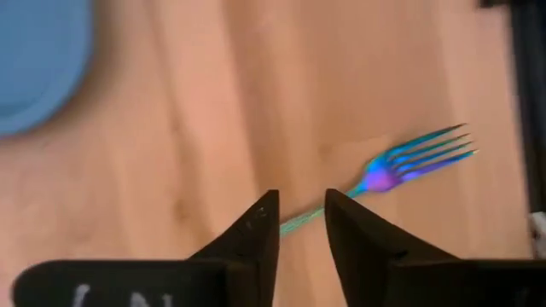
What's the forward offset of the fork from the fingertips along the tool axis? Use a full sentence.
The approach depth from the fingertips to the fork is about 7.7cm.

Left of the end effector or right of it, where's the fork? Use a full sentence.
For alignment with the fork, the direction of travel is right.

